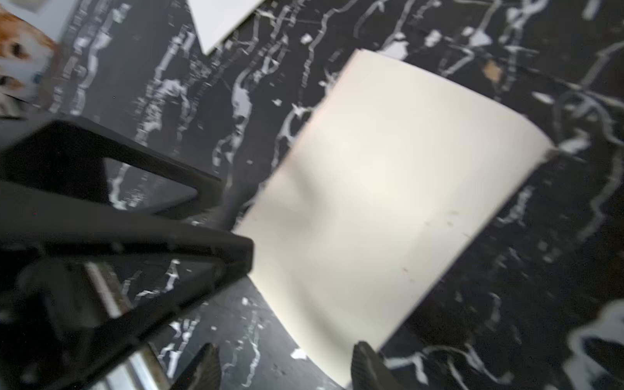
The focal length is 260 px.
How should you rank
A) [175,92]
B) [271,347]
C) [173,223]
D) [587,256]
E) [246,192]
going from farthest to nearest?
[175,92] → [246,192] → [271,347] → [587,256] → [173,223]

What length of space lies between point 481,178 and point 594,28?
0.07m

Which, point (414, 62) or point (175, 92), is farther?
point (175, 92)

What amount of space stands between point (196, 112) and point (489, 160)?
191 millimetres

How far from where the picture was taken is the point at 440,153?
0.13m

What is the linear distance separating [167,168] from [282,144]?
0.07 metres

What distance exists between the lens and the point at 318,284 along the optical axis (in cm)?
14.0

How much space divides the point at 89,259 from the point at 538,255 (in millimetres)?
160

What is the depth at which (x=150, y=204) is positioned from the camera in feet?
0.65

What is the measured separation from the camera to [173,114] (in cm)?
20.9

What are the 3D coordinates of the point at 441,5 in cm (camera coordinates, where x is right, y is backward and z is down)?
(6.6, -14.6, -9.1)

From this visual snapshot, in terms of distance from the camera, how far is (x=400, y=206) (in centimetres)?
13.3

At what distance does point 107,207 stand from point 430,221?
0.421 feet

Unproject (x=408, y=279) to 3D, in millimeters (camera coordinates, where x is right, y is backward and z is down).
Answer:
(45, -127, 38)

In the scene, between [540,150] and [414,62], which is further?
[414,62]

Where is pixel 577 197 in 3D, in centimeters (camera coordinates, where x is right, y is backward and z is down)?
(10.5, -11.4, 0.1)

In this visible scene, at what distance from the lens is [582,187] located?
0.375ft

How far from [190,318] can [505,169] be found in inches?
7.64

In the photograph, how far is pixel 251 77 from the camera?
0.18 meters

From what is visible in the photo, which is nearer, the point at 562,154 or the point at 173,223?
the point at 173,223

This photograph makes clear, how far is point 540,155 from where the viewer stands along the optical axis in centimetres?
12.0

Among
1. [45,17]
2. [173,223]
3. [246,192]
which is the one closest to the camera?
[173,223]

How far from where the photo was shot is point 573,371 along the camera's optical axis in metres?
0.10
